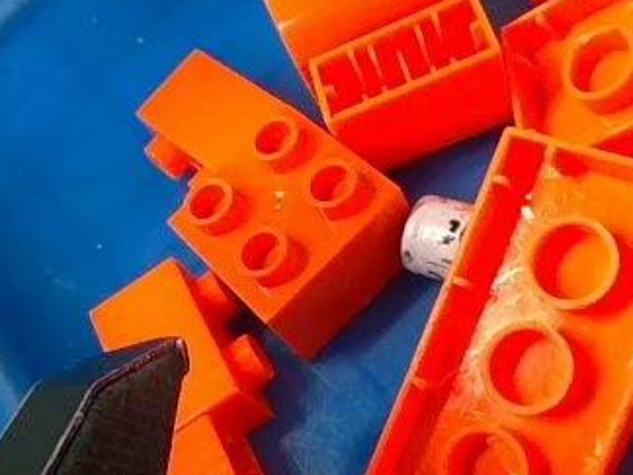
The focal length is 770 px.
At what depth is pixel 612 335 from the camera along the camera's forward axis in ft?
0.350

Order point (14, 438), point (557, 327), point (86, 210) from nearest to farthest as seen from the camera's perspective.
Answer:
point (14, 438) → point (557, 327) → point (86, 210)

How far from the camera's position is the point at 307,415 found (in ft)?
0.447

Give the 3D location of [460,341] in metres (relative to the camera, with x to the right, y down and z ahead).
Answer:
(0.022, 0.016, 0.116)

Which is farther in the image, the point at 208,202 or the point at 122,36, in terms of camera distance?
the point at 122,36

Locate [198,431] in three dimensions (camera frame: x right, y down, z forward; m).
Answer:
(-0.019, 0.031, 0.124)

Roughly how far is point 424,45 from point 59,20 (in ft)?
0.363

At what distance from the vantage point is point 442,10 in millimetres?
134

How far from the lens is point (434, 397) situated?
0.377 ft

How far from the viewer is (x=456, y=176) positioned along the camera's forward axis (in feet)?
0.483

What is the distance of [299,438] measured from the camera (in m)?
0.135

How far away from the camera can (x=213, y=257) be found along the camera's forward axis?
0.448 feet

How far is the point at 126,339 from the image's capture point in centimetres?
13.6

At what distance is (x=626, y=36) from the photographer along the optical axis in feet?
0.419

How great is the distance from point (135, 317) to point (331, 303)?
0.115ft

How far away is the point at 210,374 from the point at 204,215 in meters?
0.031

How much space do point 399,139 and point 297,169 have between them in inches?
0.78

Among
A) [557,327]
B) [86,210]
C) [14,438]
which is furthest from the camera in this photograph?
[86,210]

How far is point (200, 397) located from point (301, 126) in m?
0.051

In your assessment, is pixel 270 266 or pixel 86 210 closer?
pixel 270 266

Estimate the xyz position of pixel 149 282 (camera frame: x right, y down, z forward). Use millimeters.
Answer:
(-30, 8, 140)

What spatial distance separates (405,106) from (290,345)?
4.6 cm

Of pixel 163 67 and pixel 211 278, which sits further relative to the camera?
pixel 163 67
